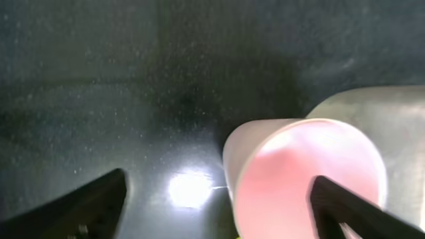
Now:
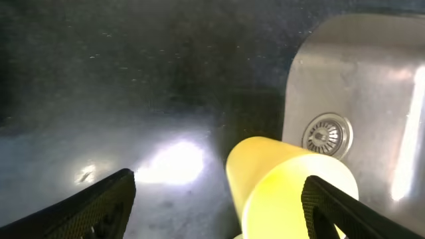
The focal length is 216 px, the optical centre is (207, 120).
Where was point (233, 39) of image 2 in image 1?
[223, 132]
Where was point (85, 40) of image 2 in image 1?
[67, 155]
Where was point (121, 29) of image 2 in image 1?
[103, 139]
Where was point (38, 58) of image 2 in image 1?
[19, 179]
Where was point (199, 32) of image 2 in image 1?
[186, 130]
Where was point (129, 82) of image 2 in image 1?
hidden
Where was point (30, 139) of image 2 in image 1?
out of view
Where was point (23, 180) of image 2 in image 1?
out of view
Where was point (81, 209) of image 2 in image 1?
on the gripper
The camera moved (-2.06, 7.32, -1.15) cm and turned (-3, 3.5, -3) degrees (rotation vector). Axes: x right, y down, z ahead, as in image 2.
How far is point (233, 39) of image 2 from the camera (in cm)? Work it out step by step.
In image 1: (223, 132)
Lens distortion: small
Without the rotation = (223, 132) rotated by (3, -3.5, 3) degrees = (209, 121)
Shift in y = 121 − 39 = 82 px
Pixels from centre = 121 − 120 = 1 px
Depth = (focal length × move down − pixels from centre × move ahead) ÷ shift = (216 × 7.32 − 1 × (-1.15)) ÷ 82 = (1581.12 − (-1.15)) ÷ 82 = 1582.27 ÷ 82 = 19.3 cm
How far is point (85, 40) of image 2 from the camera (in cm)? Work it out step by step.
In image 1: (67, 155)
Lens distortion: small
Without the rotation = (67, 155) rotated by (3, -3.5, 3) degrees = (47, 137)
Shift in y = 137 − 40 = 97 px
Pixels from centre = 137 − 120 = 17 px
Depth = (focal length × move down − pixels from centre × move ahead) ÷ shift = (216 × 7.32 − 17 × (-1.15)) ÷ 97 = (1581.12 − (-19.55)) ÷ 97 = 1600.67 ÷ 97 = 16.5 cm
